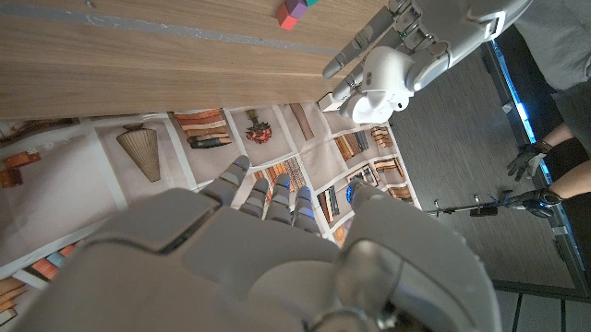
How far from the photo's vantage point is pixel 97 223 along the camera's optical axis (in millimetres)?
433

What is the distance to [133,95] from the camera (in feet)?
1.445

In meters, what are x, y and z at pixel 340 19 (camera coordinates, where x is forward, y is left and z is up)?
(0.458, -0.091, 0.317)

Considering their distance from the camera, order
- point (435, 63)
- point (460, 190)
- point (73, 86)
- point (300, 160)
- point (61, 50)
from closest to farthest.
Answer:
point (435, 63) → point (61, 50) → point (73, 86) → point (300, 160) → point (460, 190)

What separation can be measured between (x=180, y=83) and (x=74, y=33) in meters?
0.179

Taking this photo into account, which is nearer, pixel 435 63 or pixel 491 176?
pixel 435 63

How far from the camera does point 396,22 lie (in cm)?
22.2

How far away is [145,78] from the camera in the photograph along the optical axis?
40.8 cm

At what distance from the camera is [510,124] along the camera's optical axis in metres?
1.411

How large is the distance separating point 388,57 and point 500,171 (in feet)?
6.447

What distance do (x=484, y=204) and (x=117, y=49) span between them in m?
2.178

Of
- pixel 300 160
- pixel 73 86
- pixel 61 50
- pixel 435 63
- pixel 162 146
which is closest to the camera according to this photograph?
pixel 435 63

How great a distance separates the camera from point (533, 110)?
135.5cm

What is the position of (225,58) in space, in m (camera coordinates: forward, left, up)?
(0.439, 0.157, 0.227)

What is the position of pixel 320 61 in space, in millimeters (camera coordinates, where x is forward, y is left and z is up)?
(589, -62, 297)

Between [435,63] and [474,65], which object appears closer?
[435,63]

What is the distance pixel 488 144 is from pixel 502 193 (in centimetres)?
36.6

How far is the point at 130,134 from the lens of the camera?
0.479m

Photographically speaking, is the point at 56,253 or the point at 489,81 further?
the point at 489,81

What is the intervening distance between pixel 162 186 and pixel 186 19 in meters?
0.353

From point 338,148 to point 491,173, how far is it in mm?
1440

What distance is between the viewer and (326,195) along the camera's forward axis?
2.515 ft

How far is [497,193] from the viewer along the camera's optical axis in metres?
1.550
